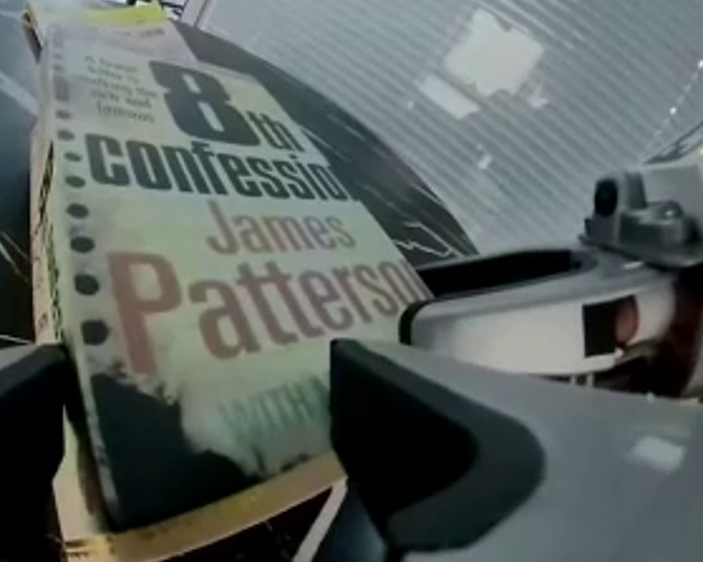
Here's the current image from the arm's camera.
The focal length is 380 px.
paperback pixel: (182, 263)
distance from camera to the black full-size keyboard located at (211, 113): No black full-size keyboard in this image
